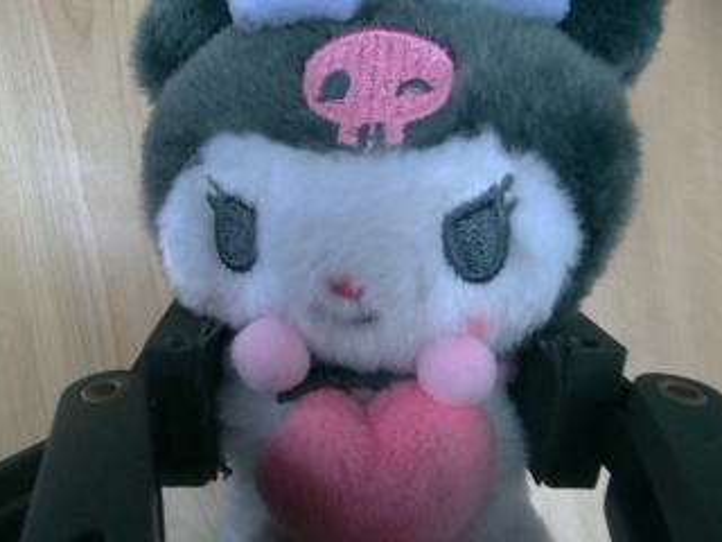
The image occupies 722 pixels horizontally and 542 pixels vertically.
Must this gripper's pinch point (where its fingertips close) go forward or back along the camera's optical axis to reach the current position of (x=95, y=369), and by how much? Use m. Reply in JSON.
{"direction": "forward", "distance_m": 0.047}

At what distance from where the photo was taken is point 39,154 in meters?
0.16

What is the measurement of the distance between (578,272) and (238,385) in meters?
0.05

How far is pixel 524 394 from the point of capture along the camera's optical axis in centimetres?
8.4

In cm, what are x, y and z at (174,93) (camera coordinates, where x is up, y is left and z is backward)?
(2.6, 2.7, -6.8)

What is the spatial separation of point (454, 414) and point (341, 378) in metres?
0.02

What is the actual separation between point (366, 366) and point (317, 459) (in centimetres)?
1.5

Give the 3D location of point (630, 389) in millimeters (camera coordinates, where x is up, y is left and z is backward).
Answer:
(-17, -39, -74)

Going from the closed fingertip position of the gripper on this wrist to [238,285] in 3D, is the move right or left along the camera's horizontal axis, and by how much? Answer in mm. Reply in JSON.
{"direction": "left", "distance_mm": 17}

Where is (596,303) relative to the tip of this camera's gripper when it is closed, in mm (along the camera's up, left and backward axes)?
(-2, -77, -51)

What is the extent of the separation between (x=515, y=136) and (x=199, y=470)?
0.07 meters

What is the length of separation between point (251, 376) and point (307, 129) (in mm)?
36

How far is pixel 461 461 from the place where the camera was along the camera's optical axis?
0.220 feet

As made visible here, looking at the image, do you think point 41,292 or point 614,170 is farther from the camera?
point 41,292

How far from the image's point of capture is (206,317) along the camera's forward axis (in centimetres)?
7.9

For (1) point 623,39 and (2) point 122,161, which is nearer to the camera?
(1) point 623,39

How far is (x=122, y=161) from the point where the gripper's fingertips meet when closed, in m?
0.10

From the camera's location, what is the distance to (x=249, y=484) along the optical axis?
0.243 feet

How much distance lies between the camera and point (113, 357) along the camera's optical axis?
0.524 ft

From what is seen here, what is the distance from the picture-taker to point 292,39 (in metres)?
0.07

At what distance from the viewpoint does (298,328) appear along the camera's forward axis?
0.07m

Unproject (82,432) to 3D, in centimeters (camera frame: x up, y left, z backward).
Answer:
(-2.0, 3.5, -5.7)

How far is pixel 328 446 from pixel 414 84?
5.0 centimetres

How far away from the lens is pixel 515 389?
0.283 feet
